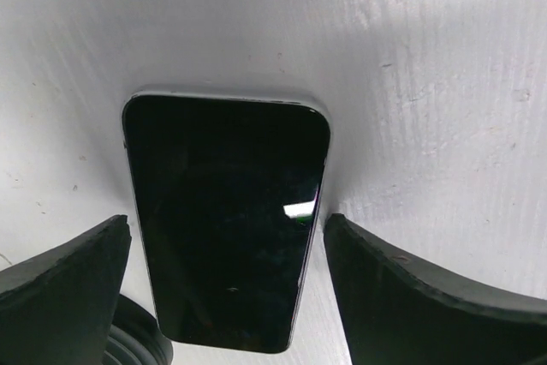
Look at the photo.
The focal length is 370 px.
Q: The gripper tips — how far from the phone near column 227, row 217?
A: approximately 3 mm
